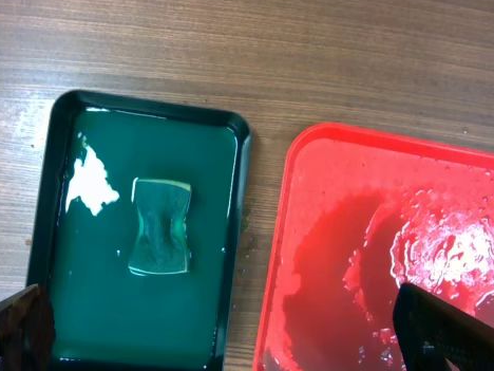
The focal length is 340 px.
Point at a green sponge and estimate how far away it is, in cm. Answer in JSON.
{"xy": [162, 196], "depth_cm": 32.9}
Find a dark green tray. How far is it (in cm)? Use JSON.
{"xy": [185, 118], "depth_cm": 35.6}
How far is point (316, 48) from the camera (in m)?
0.377
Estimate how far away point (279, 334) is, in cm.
36.1
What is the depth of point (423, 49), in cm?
38.7
